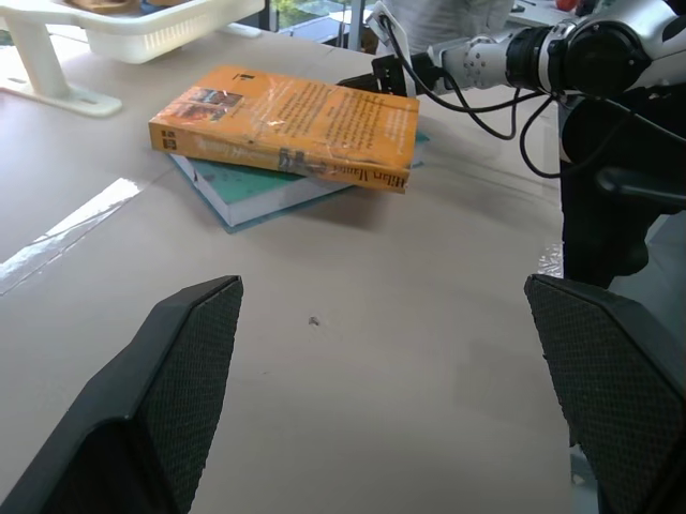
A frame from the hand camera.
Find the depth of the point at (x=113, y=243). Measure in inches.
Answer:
Around 12.6 inches
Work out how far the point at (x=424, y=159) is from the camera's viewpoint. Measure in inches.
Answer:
Around 18.8 inches
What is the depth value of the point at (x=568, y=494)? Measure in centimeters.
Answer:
Around 23.0 centimeters
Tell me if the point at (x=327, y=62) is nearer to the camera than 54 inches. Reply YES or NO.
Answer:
YES
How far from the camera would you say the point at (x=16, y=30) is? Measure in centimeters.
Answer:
Around 44.8 centimeters
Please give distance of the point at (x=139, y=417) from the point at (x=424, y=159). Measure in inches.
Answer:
Around 18.0 inches
